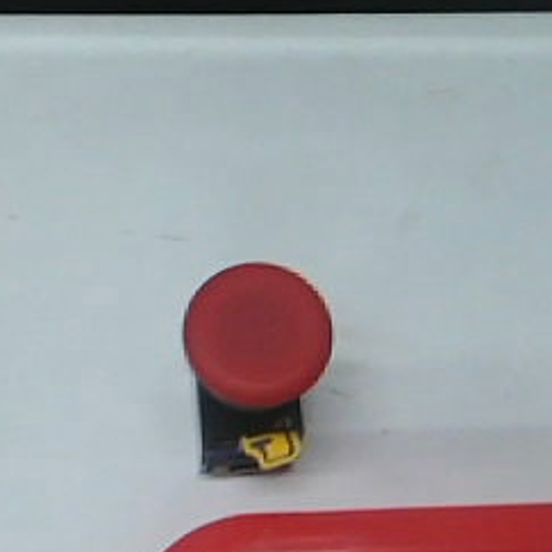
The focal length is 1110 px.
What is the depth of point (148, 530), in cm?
33.5
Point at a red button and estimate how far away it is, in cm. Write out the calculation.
Position in the image: (260, 328)
Opposite edges: (185, 336), (330, 336)
Size in pixels = 330 - 185 = 145 px
Actual size ≈ 3.7 cm
Depth = focal length * actual size / size in pixels = 1110 * 3.7 / 145 = 28.3 cm
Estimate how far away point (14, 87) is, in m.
0.40
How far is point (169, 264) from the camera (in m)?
0.37
